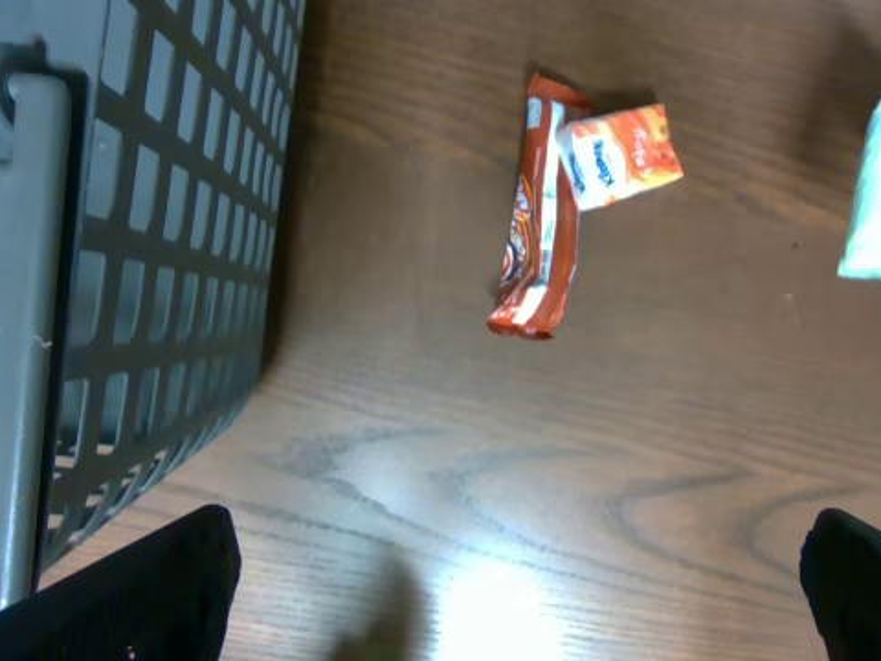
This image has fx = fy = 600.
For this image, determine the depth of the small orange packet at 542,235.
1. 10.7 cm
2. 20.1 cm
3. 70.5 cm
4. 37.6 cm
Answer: 4
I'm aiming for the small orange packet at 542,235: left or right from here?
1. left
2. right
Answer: 2
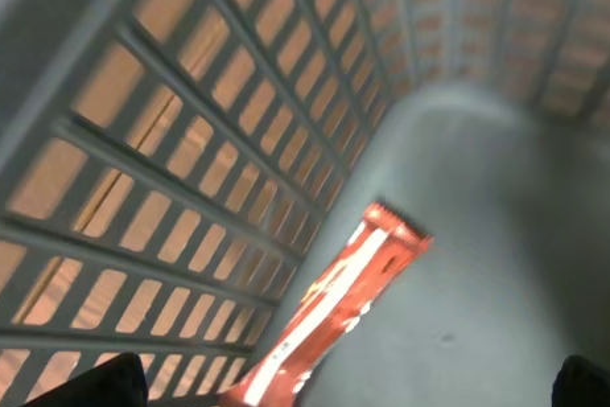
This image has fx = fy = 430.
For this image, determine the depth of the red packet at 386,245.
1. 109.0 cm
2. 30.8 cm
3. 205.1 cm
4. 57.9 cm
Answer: 2
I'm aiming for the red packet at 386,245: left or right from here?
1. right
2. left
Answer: 1
